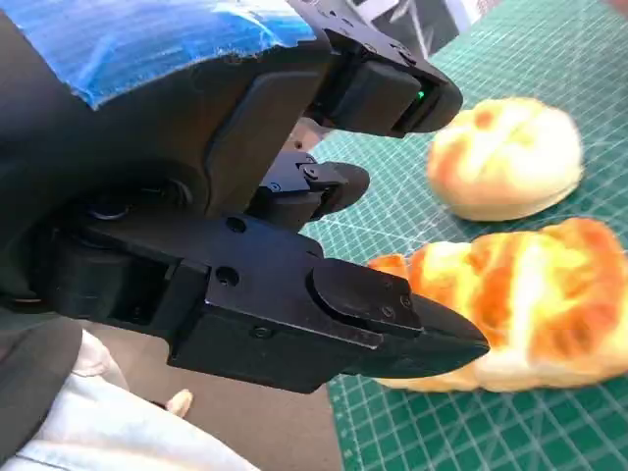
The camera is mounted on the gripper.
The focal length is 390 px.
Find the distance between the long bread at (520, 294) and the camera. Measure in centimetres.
13.4

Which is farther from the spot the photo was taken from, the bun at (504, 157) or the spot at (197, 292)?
bun at (504, 157)

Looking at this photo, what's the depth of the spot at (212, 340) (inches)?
2.6

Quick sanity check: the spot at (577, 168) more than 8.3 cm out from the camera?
Yep.

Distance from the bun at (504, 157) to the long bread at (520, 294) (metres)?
0.088

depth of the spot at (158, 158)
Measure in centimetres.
6.2

